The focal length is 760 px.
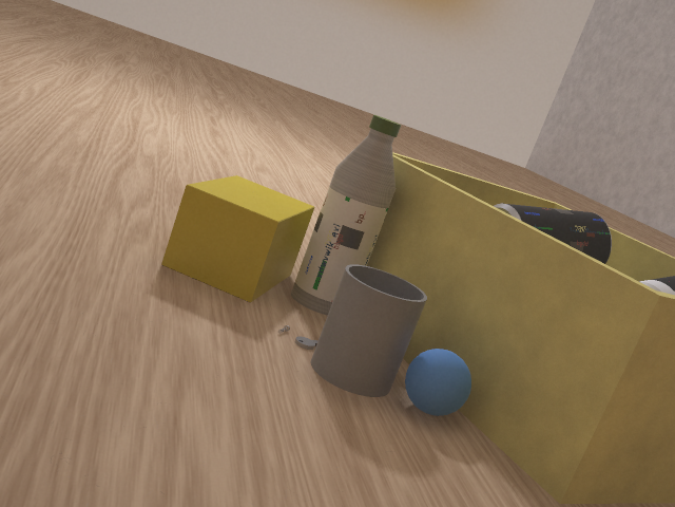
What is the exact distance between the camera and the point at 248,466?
460 mm

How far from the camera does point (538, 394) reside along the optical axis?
593 mm

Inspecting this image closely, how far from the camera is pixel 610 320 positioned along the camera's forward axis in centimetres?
55.0

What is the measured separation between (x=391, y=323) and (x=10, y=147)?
626mm

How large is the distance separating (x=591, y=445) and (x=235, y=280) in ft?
1.170

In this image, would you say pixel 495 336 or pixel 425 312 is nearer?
pixel 495 336

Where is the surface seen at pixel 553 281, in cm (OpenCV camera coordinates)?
(17.0, 2.2, 60.0)

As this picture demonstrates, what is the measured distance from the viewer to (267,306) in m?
0.744

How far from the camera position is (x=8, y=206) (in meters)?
0.758

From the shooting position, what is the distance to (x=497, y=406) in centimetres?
62.7

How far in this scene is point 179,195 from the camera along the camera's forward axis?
3.447 ft

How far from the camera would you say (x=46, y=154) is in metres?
1.009

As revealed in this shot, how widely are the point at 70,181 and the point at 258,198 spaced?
0.281 meters

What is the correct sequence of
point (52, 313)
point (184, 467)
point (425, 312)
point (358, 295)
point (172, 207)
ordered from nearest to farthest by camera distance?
point (184, 467) < point (52, 313) < point (358, 295) < point (425, 312) < point (172, 207)

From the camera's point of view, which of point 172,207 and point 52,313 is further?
point 172,207

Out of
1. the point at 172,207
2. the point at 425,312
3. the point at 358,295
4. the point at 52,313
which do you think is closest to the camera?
the point at 52,313

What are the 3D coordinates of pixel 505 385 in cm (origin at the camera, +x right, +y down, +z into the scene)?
(13.8, 10.8, 62.3)

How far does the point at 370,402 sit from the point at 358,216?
214 mm

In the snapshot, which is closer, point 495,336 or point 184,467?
point 184,467

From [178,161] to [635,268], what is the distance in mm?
755

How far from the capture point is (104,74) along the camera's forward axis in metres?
2.069

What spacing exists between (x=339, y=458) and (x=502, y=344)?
19.6 centimetres

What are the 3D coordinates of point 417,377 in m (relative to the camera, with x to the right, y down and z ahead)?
(0.064, 0.100, 0.612)
